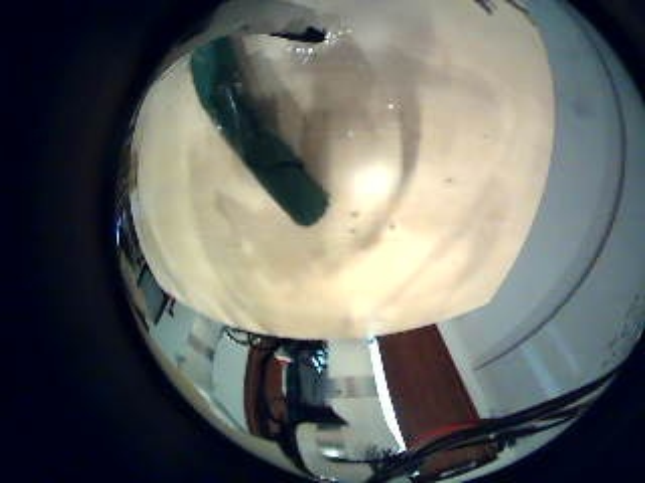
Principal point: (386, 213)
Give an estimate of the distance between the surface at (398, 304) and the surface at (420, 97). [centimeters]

The straight-line distance between the surface at (398, 304) and the surface at (420, 97) is 25.6 centimeters.

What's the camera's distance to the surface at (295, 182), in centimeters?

The surface at (295, 182) has a depth from the camera of 8.7 centimeters.

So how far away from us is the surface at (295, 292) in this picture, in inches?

From the viewpoint of this photo, the surface at (295, 292) is 6.3 inches away.

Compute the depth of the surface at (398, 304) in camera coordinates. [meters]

Looking through the camera, the surface at (398, 304) is about 0.208 meters away.

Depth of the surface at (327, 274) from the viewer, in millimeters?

The surface at (327, 274) has a depth from the camera of 155 millimeters.

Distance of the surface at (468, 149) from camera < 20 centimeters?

yes

